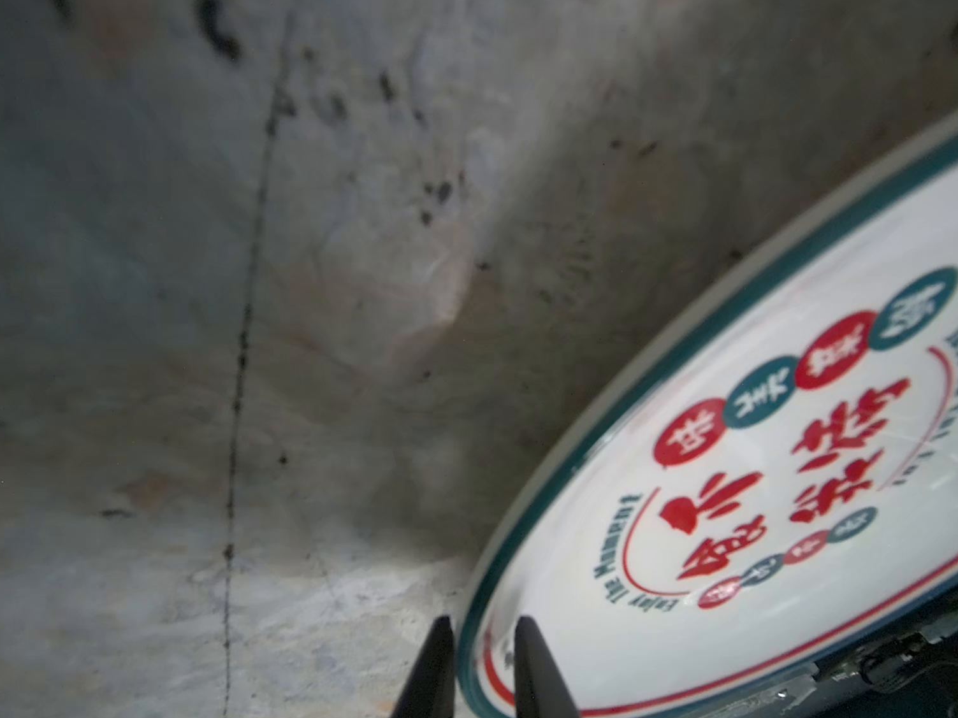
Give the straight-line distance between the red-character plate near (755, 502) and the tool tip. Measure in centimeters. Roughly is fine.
approx. 8 cm
